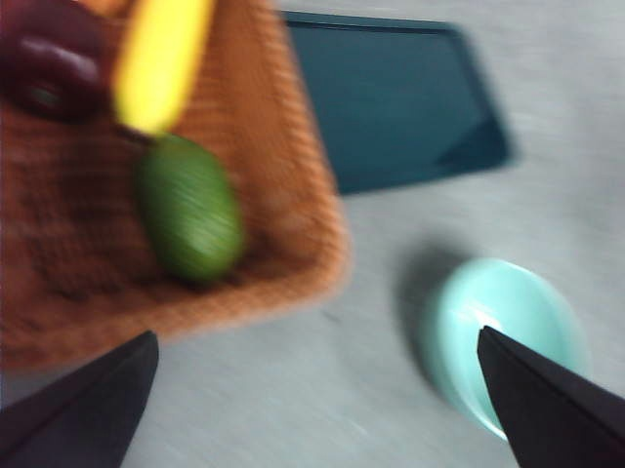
Of the two candidates, the dark purple fruit at <51, 61> and the avocado at <188, 209>, the one nearest the TCP is the avocado.
Measured at the fingertips, my distance to the banana at <158, 61> is 0.222 metres.
